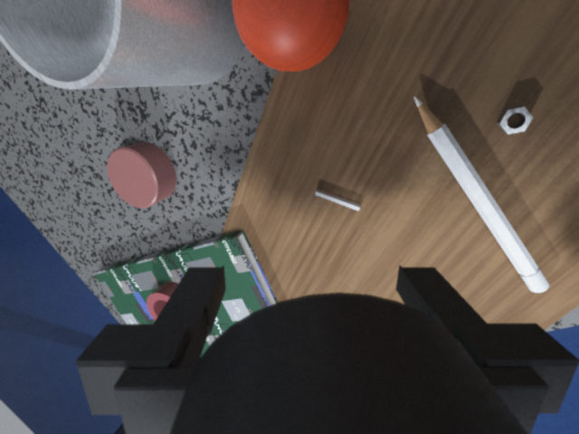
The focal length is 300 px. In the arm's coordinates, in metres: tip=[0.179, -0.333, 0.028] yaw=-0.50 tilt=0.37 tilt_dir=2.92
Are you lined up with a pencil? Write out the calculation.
Pencil: pixel (482, 200)
Going straight down, the gripper lands at: (352, 194)
Gap right in the image ≈ 0.078 m
Gap up in the image ≈ 0.011 m, after correcting for the viewing angle (in raw pixels, the point is below the landing spot)
Image right, in the arm's axes = (cos(yaw), sin(yaw)) = (cos(-0.50), sin(-0.50)) = (0.878, -0.479)
Image up, in the arm's axes = (-sin(yaw), cos(yaw)) = (0.479, 0.878)
Move = gap right · image right + gap up · image up = 0.078 · (0.878, -0.479) + 0.011 · (0.479, 0.878) = (0.074, -0.028) m
New position = tip + move = (0.179, -0.333) + (0.074, -0.028) = (0.253, -0.361) m
Distance to move = √(0.074² + (-0.028)²) = 0.079 m
Lined up (within 0.02 m)? 0.079 ≥ 0.02, so no
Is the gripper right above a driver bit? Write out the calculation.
Driver bit: pixel (337, 200)
Going straight down, the gripper lands at: (352, 194)
Gap right in the image ≈ -0.009 m
Gap up in the image ≈ -0.004 m
Image right, in the arm's axes = (cos(yaw), sin(yaw)) = (cos(-0.50), sin(-0.50)) = (0.878, -0.479)
Image up, in the arm's axes = (-sin(yaw), cos(yaw)) = (0.479, 0.878)
Move = gap right · image right + gap up · image up = -0.009 · (0.878, -0.479) + (-0.004) · (0.479, 0.878) = (-0.010, 0.001) m
New position = tip + move = (0.179, -0.333) + (-0.010, 0.001) = (0.169, -0.332) m
Distance to move = √((-0.010)² + 0.001²) = 0.010 m
Lined up (within 0.02 m)? 0.010 < 0.02, so yes
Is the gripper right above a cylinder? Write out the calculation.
Cylinder: pixel (141, 174)
Going straight down, the gripper lands at: (352, 194)
Gap right in the image ≈ -0.168 m
Gap up in the image ≈ 0.004 m
Image right, in the arm's axes = (cos(yaw), sin(yaw)) = (cos(-0.50), sin(-0.50)) = (0.878, -0.479)
Image up, in the arm's axes = (-sin(yaw), cos(yaw)) = (0.479, 0.878)
Move = gap right · image right + gap up · image up = -0.168 · (0.878, -0.479) + 0.004 · (0.479, 0.878) = (-0.146, 0.084) m
New position = tip + move = (0.179, -0.333) + (-0.146, 0.084) = (0.033, -0.249) m
Distance to move = √((-0.146)² + 0.084²) = 0.168 m
Lined up (within 0.02 m)? 0.168 ≥ 0.02, so no
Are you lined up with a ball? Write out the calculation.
Ball: pixel (290, 30)
Going straight down, the gripper lands at: (352, 194)
Gap right in the image ≈ -0.027 m
Gap up in the image ≈ 0.096 m
Image right, in the arm's axes = (cos(yaw), sin(yaw)) = (cos(-0.50), sin(-0.50)) = (0.878, -0.479)
Image up, in the arm's axes = (-sin(yaw), cos(yaw)) = (0.479, 0.878)
Move = gap right · image right + gap up · image up = -0.027 · (0.878, -0.479) + 0.096 · (0.479, 0.878) = (0.022, 0.097) m
New position = tip + move = (0.179, -0.333) + (0.022, 0.097) = (0.201, -0.236) m
Distance to move = √(0.022² + 0.097²) = 0.099 m
Lined up (within 0.02 m)? 0.099 ≥ 0.02, so no
